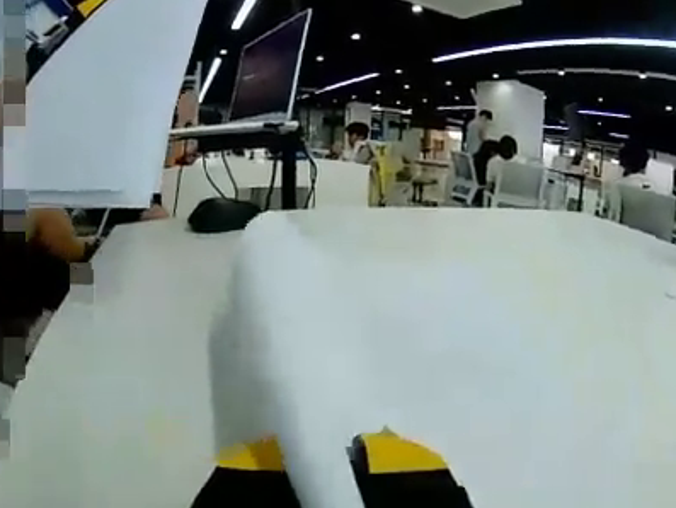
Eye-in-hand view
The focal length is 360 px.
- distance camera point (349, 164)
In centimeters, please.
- approximately 202.2 centimeters
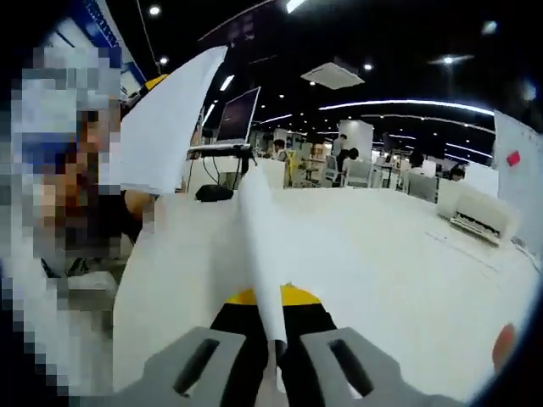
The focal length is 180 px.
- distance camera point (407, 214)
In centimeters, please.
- approximately 44.9 centimeters
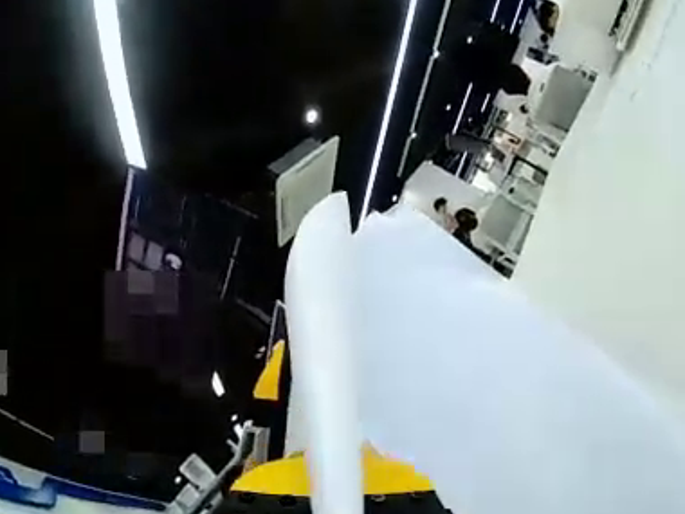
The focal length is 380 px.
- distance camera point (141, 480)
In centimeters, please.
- approximately 381.1 centimeters
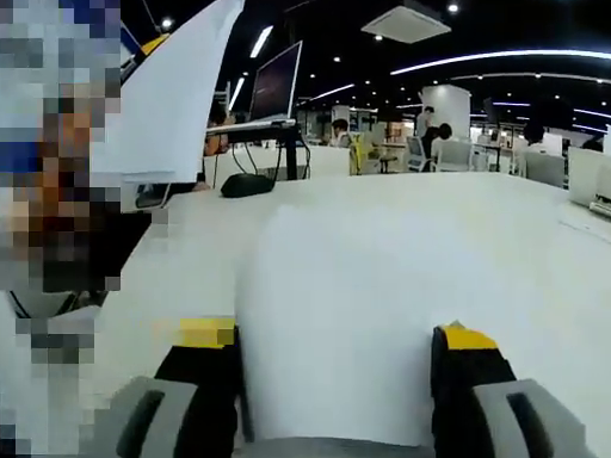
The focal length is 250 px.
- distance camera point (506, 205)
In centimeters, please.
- approximately 34.4 centimeters
